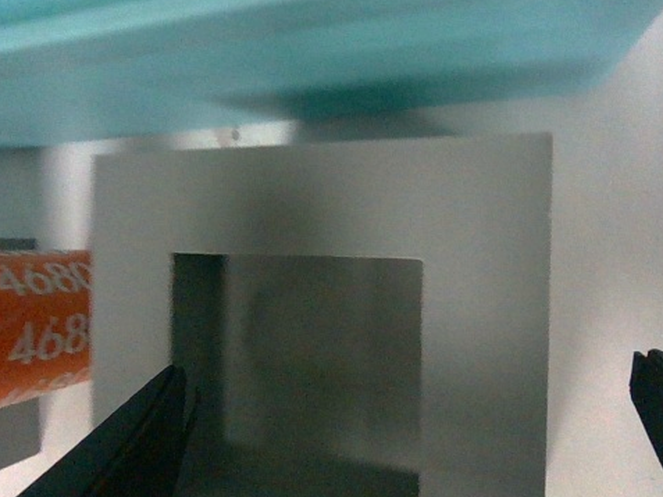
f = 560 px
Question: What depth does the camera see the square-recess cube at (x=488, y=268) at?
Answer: 94 millimetres

